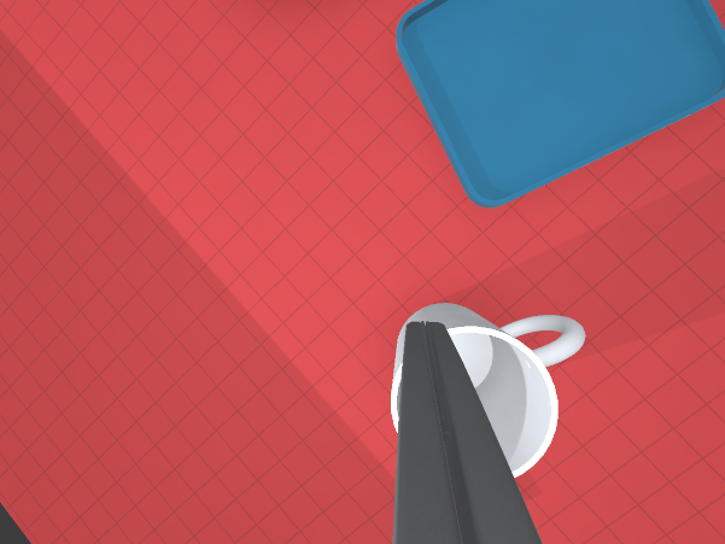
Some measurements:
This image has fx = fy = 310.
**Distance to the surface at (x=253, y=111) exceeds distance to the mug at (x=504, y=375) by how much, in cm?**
6.0 cm.

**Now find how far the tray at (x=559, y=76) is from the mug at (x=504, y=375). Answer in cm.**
22.0 cm.

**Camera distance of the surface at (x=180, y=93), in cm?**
27.4 cm.

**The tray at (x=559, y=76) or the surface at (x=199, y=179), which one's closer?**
The tray at (x=559, y=76).

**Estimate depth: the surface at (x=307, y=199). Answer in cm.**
25.9 cm.

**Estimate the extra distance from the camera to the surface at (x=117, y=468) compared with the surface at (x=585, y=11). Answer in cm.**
6.3 cm.

